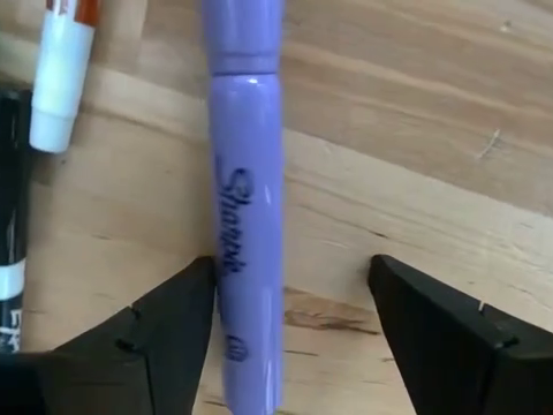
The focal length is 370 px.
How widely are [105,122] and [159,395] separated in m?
0.05

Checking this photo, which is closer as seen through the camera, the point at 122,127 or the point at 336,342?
the point at 122,127

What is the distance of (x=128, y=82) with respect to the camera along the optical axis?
7.3 cm

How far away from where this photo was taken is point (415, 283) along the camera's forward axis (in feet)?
0.27

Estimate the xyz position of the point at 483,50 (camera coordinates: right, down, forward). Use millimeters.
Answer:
(39, -30, 72)

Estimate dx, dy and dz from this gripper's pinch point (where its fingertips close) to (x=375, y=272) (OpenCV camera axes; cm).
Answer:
(1.7, -0.3, -1.9)

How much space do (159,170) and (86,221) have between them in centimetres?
2.2

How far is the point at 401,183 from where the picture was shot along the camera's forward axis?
8.2 centimetres

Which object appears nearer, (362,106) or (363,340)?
(362,106)

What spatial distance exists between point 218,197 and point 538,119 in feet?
0.22

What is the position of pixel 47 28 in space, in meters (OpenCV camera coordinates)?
(-0.042, -0.033, 0.066)

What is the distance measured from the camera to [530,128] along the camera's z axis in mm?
79

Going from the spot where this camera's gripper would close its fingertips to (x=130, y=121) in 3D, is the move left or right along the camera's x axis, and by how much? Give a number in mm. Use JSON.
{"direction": "left", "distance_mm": 37}

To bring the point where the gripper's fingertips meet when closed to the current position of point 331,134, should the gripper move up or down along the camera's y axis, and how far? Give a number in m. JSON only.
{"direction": "up", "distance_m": 0.033}

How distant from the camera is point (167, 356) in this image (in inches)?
2.65

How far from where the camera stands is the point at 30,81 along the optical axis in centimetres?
7.4

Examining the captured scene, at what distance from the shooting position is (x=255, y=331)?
86mm

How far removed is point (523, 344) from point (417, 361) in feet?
0.09

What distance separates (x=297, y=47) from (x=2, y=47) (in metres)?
0.06

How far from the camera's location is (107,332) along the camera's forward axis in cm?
6.3

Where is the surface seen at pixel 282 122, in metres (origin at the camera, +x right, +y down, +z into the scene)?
(0.001, -0.017, 0.077)

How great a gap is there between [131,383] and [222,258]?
3.4 cm

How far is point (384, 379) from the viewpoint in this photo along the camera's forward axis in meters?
0.11

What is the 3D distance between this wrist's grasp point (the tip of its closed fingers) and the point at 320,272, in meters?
0.02
